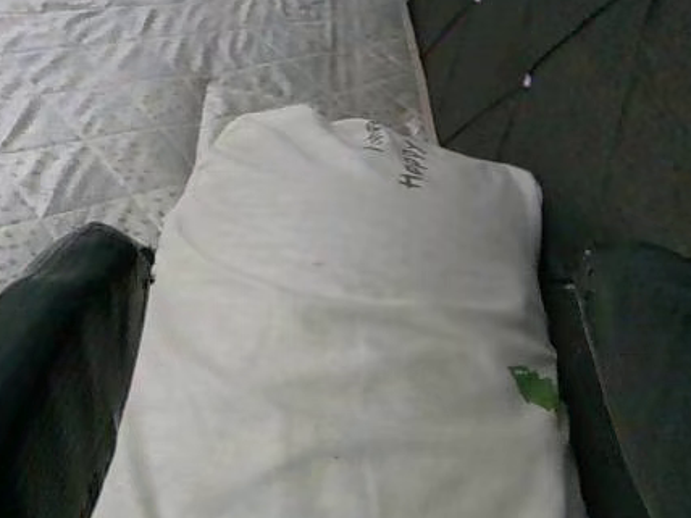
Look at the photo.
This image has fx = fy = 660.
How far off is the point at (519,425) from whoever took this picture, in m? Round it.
Its depth is about 0.38 meters.
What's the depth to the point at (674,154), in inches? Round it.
17 inches or so.
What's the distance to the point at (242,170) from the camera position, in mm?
The camera is 545 millimeters from the point at (242,170).
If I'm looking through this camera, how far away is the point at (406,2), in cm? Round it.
About 121 centimeters.
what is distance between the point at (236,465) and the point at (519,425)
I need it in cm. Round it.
I get 16 centimeters.
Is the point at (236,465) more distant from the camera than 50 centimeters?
no
